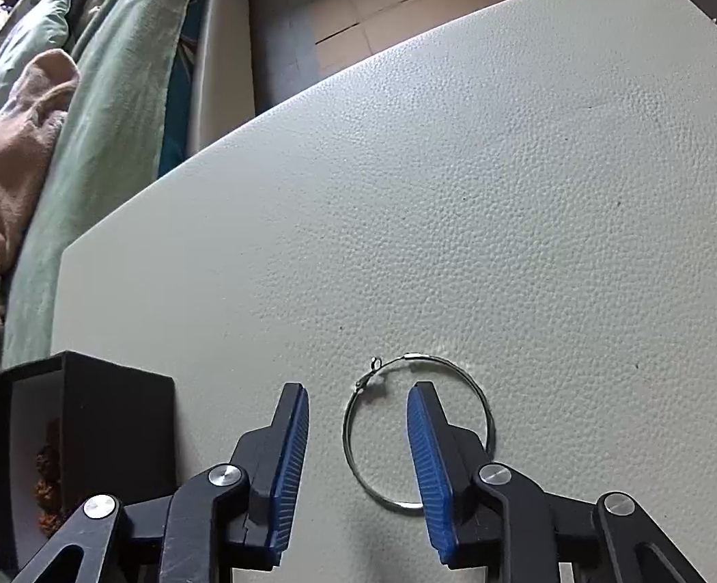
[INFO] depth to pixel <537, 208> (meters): 0.131
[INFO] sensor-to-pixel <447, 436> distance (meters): 0.090
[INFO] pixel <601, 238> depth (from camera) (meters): 0.118
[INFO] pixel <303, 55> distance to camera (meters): 0.931
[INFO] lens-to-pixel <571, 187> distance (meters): 0.127
